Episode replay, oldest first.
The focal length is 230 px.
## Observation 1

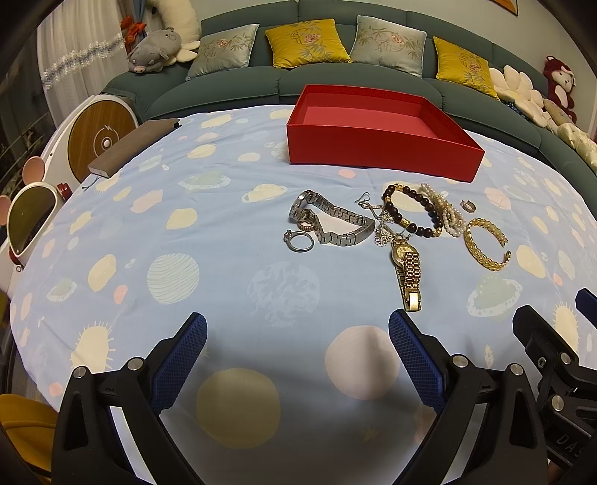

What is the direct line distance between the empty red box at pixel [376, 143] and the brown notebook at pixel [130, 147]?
Straight line: 45.5cm.

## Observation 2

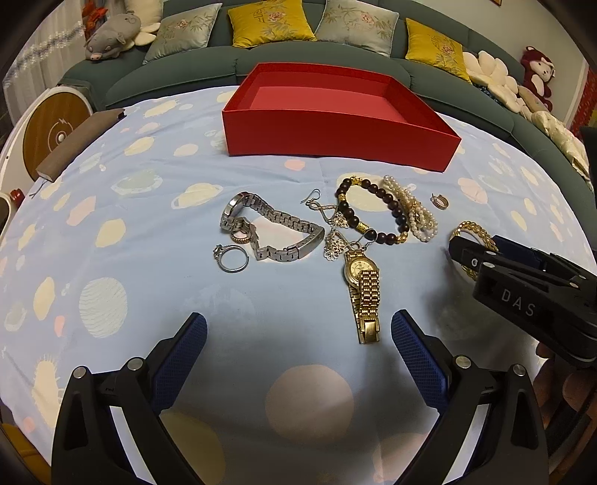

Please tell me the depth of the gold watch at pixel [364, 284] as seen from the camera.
About 13.2cm from the camera.

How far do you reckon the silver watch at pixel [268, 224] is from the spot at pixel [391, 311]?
It's about 10.3cm.

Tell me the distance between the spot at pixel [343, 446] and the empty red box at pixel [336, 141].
It's about 23.3cm.

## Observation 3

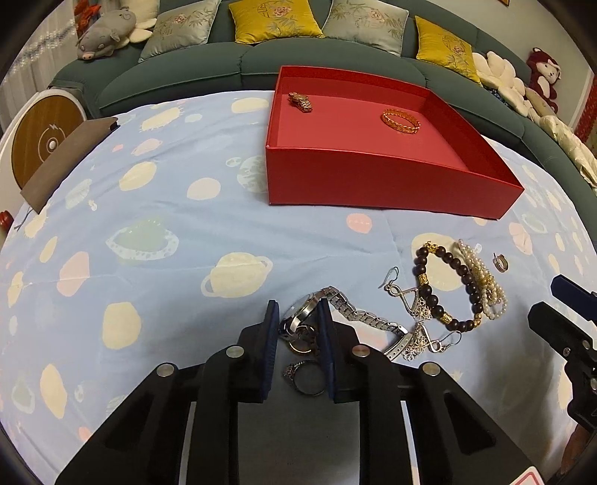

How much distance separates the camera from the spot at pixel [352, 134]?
Estimated at 23.1cm.

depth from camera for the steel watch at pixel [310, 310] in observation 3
I'd estimate 11.4cm.

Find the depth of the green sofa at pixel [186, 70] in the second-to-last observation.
Approximately 63.9cm.

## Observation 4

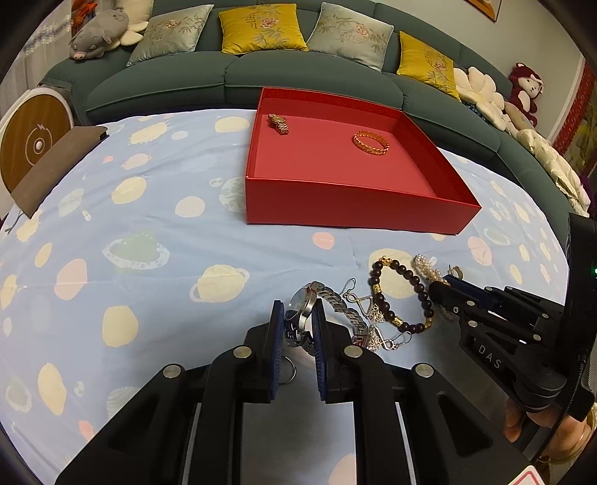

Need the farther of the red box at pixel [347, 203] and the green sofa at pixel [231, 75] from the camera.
The green sofa is more distant.

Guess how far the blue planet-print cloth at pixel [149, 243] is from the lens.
Around 16.9cm.

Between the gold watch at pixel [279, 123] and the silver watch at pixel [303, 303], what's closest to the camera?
The silver watch is the nearer one.

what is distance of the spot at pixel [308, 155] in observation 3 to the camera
Roughly 12.8cm.

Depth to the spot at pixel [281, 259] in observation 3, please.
About 14.5cm.

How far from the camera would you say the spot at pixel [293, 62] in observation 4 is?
67.9cm from the camera.

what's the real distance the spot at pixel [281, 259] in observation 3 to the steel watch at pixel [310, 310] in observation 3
Around 4.3cm, point to point.

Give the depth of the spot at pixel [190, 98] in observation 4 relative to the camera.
Estimated at 66.4cm.

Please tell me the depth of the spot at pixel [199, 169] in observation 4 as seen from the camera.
Approximately 22.8cm.

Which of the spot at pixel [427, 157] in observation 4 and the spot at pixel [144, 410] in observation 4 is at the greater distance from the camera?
The spot at pixel [427, 157] in observation 4, I'd say.

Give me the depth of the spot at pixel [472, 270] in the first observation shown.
15.6cm or so.

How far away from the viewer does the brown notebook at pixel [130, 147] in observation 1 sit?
34.3cm or so.

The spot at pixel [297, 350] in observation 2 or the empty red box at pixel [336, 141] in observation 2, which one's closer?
I'd say the spot at pixel [297, 350] in observation 2.

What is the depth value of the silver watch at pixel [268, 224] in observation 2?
Its depth is about 16.6cm.

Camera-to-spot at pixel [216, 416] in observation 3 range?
Somewhere near 4.8cm.

